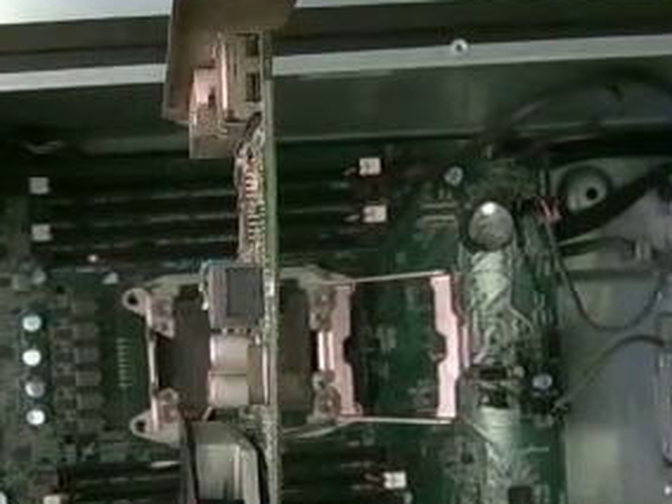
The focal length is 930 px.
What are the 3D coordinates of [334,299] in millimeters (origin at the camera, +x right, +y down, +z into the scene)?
(-1, 21, 411)

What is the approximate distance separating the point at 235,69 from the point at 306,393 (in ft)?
0.893

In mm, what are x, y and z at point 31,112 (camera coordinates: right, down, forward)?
(-99, -46, 299)

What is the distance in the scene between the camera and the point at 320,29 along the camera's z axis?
0.906ft

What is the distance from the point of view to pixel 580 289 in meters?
0.453

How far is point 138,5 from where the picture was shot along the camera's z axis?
0.437 metres

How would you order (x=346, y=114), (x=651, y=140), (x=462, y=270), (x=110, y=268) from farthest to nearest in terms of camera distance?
(x=651, y=140) → (x=462, y=270) → (x=110, y=268) → (x=346, y=114)

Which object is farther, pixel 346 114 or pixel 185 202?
pixel 185 202

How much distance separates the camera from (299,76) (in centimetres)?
28.0

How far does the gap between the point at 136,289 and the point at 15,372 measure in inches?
2.55

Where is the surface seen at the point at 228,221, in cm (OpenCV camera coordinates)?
(-4.8, -1.3, 41.2)

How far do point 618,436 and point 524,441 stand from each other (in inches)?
2.00

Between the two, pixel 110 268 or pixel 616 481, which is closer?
pixel 110 268

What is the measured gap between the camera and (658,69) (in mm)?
321

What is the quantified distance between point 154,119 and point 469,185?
0.149 metres

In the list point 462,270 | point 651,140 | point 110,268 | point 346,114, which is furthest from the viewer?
point 651,140

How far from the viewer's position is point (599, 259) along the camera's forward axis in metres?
0.459

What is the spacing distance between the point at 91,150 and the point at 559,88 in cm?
19.3

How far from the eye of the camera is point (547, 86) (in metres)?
0.333

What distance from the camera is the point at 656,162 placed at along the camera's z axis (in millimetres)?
470

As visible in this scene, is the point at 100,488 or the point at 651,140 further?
the point at 651,140

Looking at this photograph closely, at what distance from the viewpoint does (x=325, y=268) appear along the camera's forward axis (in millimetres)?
419

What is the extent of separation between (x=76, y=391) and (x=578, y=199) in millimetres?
247
